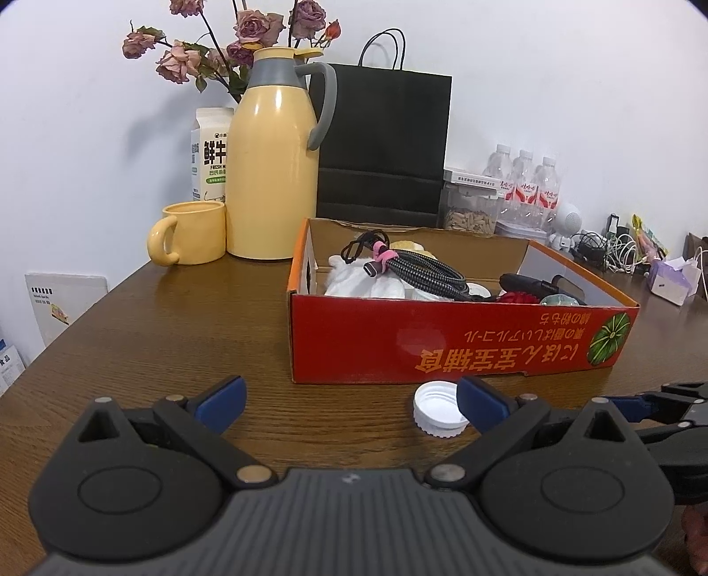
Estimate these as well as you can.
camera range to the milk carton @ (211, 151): 0.461 m
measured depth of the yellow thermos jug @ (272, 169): 0.407 m
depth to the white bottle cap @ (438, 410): 0.191 m
